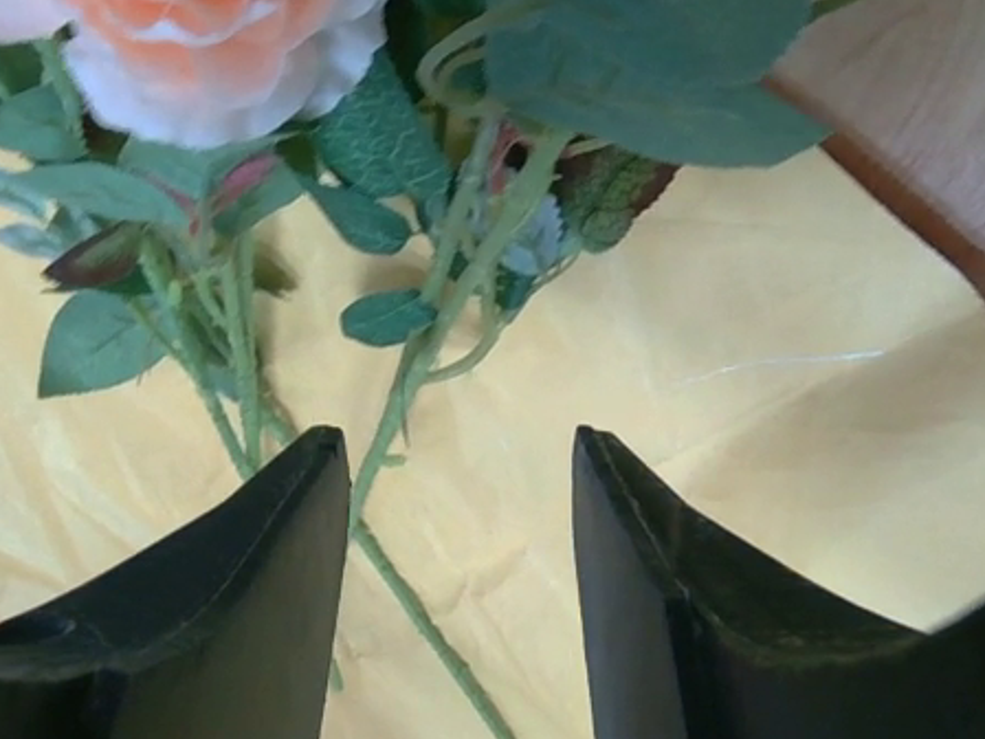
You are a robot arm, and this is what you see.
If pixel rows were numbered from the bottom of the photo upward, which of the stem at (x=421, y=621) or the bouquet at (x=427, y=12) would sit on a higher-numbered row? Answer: the bouquet
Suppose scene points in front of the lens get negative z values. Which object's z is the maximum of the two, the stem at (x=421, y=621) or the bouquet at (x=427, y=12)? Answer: the bouquet
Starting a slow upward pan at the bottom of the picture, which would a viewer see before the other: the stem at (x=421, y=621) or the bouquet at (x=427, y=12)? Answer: the stem
